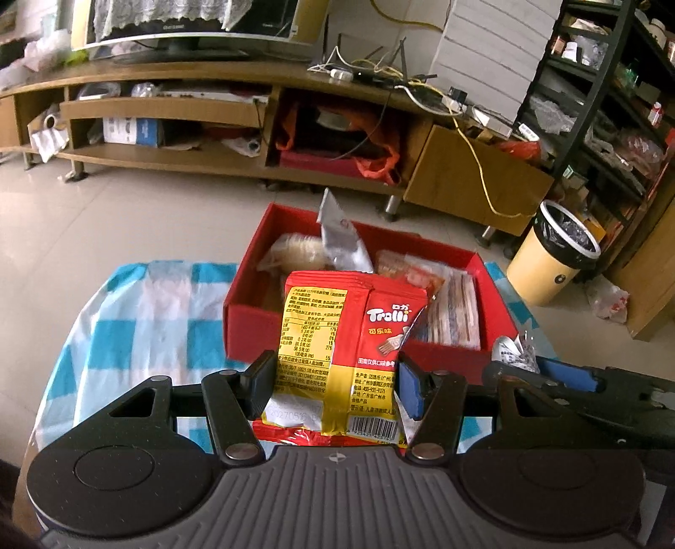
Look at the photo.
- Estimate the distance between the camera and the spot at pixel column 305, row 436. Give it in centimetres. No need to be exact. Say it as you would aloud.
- Thirteen centimetres
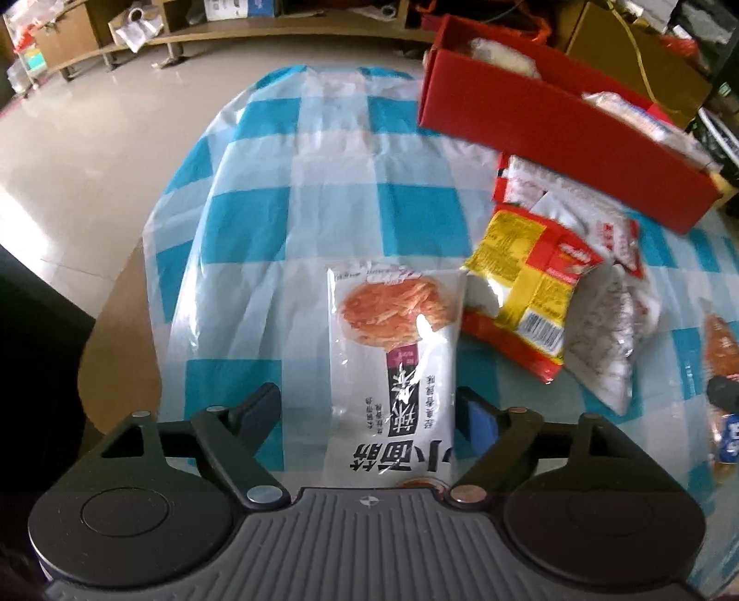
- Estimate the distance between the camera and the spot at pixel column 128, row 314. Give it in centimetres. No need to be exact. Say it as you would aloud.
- Twenty centimetres
